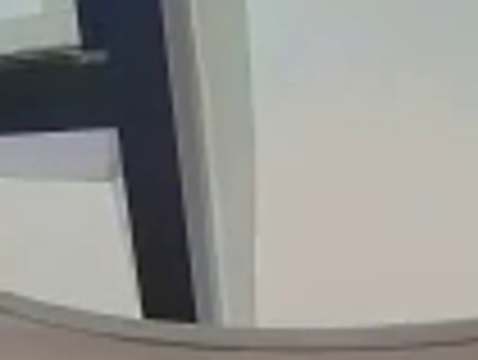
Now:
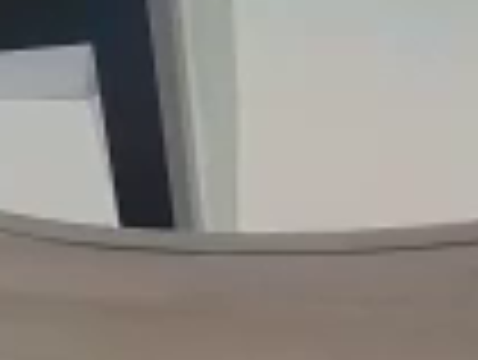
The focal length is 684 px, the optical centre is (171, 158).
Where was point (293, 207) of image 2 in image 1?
[312, 298]
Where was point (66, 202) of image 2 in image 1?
[92, 293]
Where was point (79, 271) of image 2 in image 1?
out of view
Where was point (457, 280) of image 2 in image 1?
out of view
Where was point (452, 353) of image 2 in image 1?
out of view
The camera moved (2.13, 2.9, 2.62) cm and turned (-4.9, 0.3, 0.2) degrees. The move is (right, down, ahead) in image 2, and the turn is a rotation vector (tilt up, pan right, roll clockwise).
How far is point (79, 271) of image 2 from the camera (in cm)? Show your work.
Match in image 1: out of view, so can't triangulate
Depth ≈ 45.6 cm
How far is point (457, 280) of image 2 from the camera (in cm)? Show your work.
Match in image 1: out of view, so can't triangulate
Depth ≈ 38.3 cm
